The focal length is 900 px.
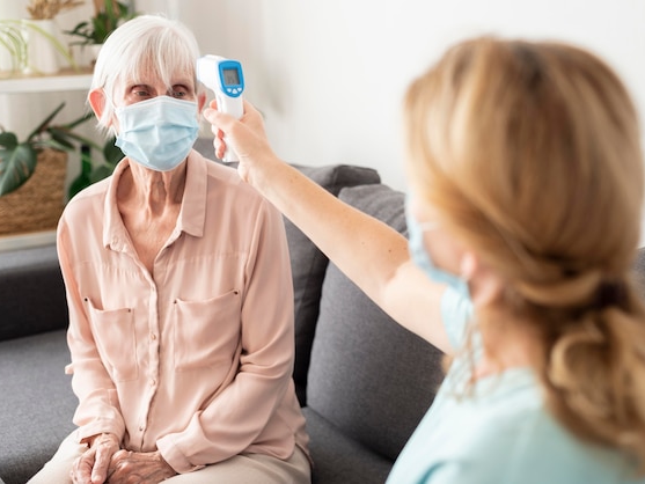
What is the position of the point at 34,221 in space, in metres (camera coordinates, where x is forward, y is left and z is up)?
(3.22, 1.02, 0.07)

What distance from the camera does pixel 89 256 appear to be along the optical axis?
181cm

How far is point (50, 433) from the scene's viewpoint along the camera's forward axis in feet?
6.85

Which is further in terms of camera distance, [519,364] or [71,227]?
[71,227]

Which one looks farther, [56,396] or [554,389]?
[56,396]

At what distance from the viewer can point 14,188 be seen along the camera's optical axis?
3003 mm

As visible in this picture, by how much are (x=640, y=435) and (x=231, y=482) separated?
95cm

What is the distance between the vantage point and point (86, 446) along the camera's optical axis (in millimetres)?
1725

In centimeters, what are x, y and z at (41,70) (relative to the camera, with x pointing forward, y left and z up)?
(313, 97, 59)

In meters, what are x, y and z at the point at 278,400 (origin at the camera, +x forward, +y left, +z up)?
(1.75, 0.08, -0.31)

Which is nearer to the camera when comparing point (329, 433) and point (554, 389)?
point (554, 389)

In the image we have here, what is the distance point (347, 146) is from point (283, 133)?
401 mm

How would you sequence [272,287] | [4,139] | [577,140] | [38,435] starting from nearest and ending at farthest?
[577,140]
[272,287]
[38,435]
[4,139]

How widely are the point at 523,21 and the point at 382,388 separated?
84 cm

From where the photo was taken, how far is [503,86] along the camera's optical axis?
2.69ft

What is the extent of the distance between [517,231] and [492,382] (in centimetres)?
18

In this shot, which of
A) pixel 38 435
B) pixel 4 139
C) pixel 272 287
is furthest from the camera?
pixel 4 139

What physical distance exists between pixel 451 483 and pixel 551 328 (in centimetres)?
18

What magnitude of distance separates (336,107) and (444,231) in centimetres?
178

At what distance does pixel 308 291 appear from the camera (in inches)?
86.3

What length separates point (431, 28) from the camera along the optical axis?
2212mm

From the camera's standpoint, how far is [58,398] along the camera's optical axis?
228 centimetres

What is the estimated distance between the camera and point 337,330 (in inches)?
79.6
